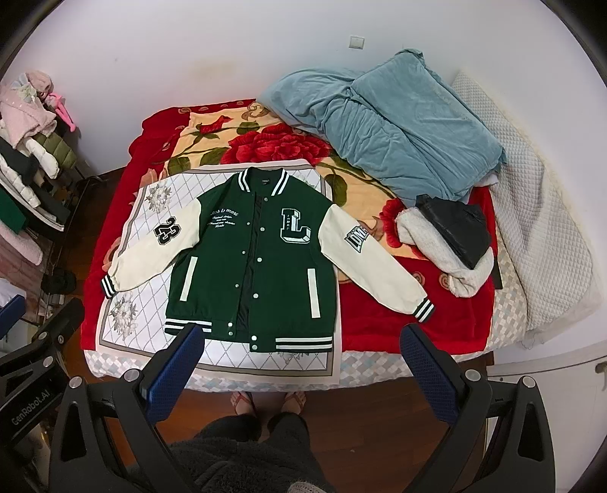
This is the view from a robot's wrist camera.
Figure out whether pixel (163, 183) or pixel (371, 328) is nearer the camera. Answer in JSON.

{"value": "pixel (371, 328)"}

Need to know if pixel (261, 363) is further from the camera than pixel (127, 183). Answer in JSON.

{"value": false}

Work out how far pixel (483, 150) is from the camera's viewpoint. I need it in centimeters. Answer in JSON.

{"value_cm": 68.1}

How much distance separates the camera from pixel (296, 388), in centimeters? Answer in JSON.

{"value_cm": 60.4}

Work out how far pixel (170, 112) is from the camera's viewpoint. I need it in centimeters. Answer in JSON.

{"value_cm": 110.7}

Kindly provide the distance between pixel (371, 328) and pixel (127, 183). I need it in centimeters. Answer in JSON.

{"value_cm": 121.5}

